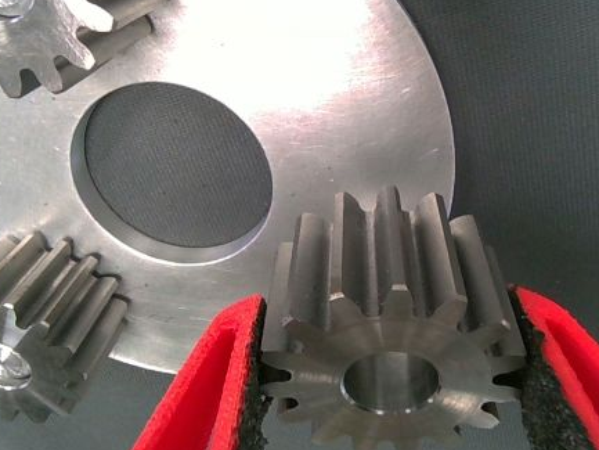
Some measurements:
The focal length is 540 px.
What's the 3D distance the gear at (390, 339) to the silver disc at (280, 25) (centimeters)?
Somewhere around 7 cm.

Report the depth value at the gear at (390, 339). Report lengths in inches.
Estimated at 3 in.

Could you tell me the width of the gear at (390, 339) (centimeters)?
Best guess: 4 cm.

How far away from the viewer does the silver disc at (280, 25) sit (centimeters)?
Roughly 11 cm.

